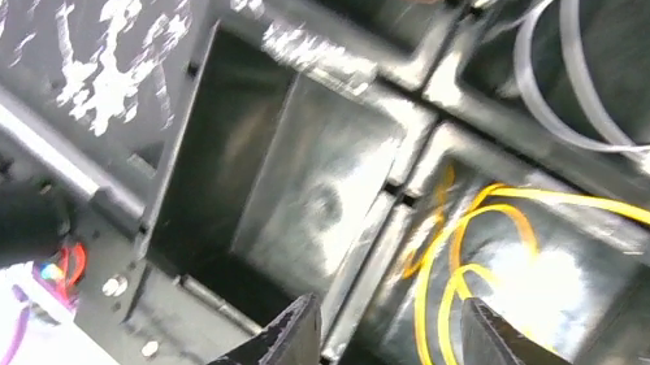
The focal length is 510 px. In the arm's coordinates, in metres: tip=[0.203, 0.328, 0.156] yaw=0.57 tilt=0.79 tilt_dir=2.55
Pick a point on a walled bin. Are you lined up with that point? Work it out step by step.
Walled bin: at (375, 261)
Where the gripper would land if lowered vertically: (489, 241)
Gap right in the image ~ -0.034 m
Gap up in the image ~ 0.000 m
Image right, in the arm's axes = (cos(yaw), sin(yaw)) = (cos(0.57), sin(0.57)) = (0.842, 0.540)
Image up, in the arm's axes = (-sin(yaw), cos(yaw)) = (-0.540, 0.842)
Move = gap right * image right + gap up * image up = -0.034 * (0.842, 0.540) + 0.000 * (-0.540, 0.842) = (-0.029, -0.018) m
New position = tip + move = (0.203, 0.328) + (-0.029, -0.018) = (0.174, 0.310) m
Length of the move = sqrt((-0.029)**2 + (-0.018)**2) = 0.034 m
Lined up (within 0.02 m)? 0.034 >= 0.02, so no
